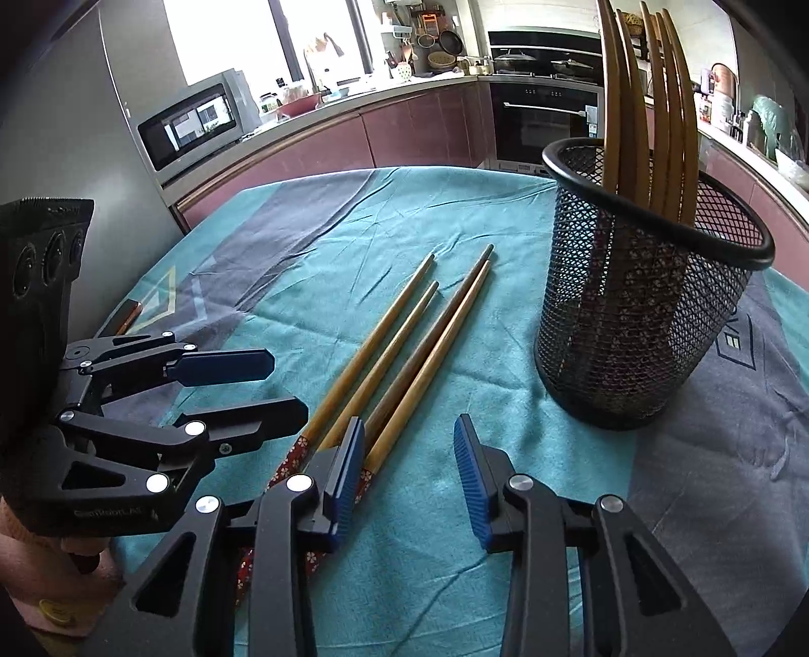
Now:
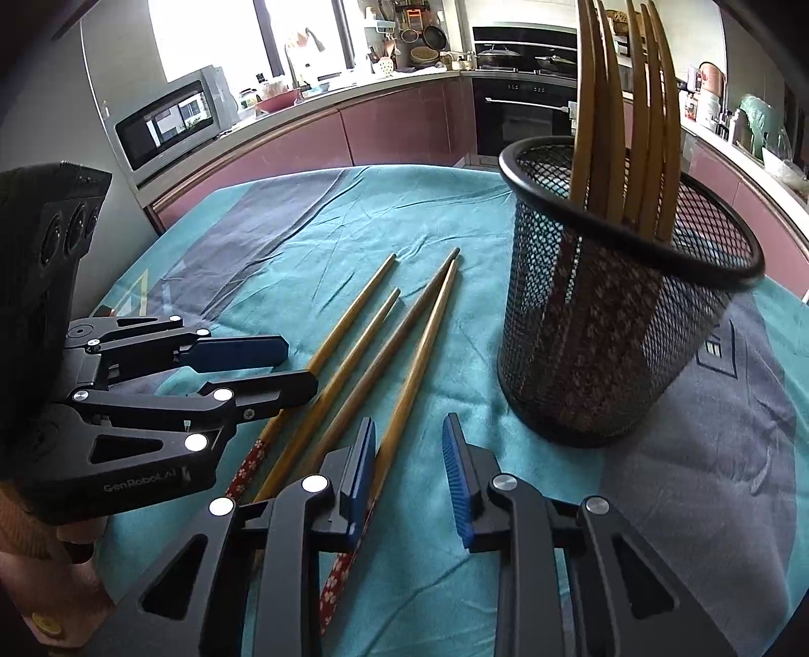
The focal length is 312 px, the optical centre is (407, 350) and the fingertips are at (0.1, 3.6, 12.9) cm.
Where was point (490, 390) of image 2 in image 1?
[528, 376]
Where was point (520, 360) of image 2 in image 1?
[556, 346]
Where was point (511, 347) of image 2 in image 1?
[547, 334]
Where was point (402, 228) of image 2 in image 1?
[434, 227]
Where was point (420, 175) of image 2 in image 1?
[450, 176]
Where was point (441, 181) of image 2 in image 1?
[470, 182]
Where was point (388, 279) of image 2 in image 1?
[427, 273]
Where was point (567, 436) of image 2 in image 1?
[602, 418]
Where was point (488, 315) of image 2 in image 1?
[523, 307]
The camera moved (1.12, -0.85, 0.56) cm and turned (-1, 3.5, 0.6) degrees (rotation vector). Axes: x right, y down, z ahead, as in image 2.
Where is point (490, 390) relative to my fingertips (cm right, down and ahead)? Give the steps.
Same point in image 1: (528, 376)
Lens distortion: small
Without the rotation = (528, 376) rotated by (1, -3.5, -0.6) degrees = (507, 369)
Disparity in y = 369 − 390 = -21 px
Pixels from centre = 369 − 350 = 19 px
Depth = (focal length × move down − pixels from centre × move ahead) ÷ disparity = (312 × (-0.85) − 19 × 0.56) ÷ (-21) = (-265.2 − 10.64) ÷ (-21) = -275.84 ÷ (-21) = 13.1 cm
Right of the camera = (x − centre x) × depth ÷ focal length = (490 − 407) × 13.1 ÷ 312 = 3.5 cm
Down from the camera = (y − centre y) × depth ÷ focal length = (390 − 350) × 13.1 ÷ 312 = 1.7 cm
From the fingertips = (right, down, depth) − fingertips = (3.5, 1.7, 13.1) − (0.1, 3.6, 12.9) = (3.4, -1.9, 0.2) cm
Between the fingers? no
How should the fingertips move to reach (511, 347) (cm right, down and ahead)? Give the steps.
Same point in image 1: (547, 334)
Lens distortion: too large to triangulate
Depth by eye ≈ 11.6 cm
Right of the camera = (x − centre x) × depth ÷ focal length = (511 − 407) × 11.6 ÷ 312 = 3.9 cm
Down from the camera = (y − centre y) × depth ÷ focal length = (347 − 350) × 11.6 ÷ 312 = -0.1 cm
From the fingertips = (right, down, depth) − fingertips = (3.9, -0.1, 11.6) − (0.1, 3.6, 12.9) = (3.8, -3.7, -1.3) cm
Between the fingers? no
